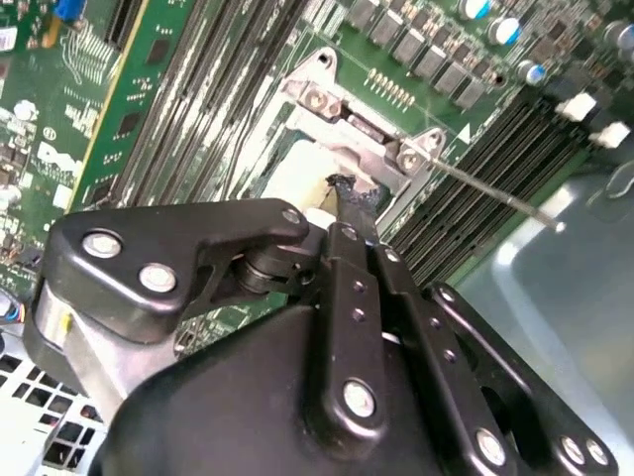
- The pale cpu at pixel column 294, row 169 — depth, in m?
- About 0.165 meters from the camera.
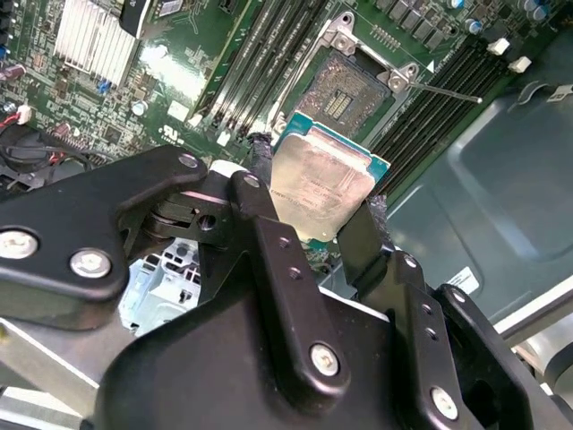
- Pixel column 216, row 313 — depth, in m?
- About 0.068 meters from the camera.
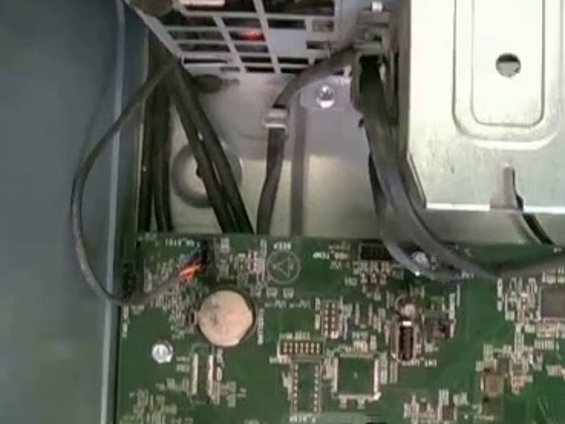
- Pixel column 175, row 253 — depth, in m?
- About 0.231 meters from the camera.
